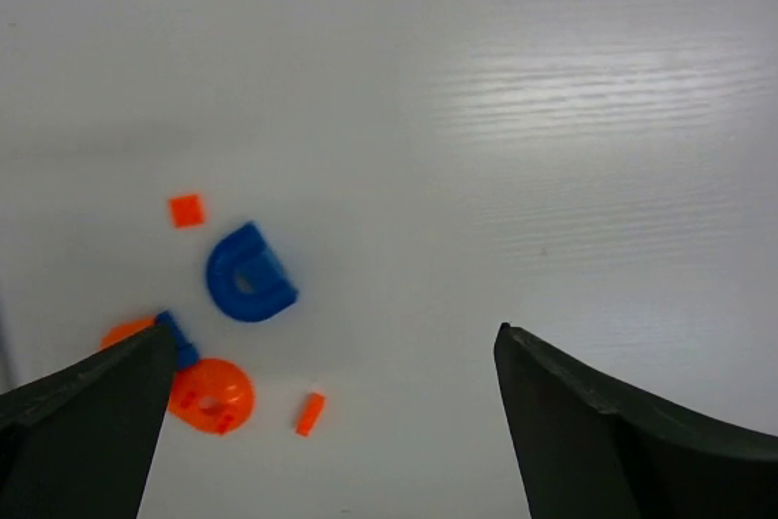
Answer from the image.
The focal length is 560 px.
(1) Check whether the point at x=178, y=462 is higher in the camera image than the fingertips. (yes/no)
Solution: no
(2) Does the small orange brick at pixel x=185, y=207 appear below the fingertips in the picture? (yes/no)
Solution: no
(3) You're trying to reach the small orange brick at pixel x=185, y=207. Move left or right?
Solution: left
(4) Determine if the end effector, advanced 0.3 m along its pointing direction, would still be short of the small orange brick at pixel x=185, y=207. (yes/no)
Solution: no
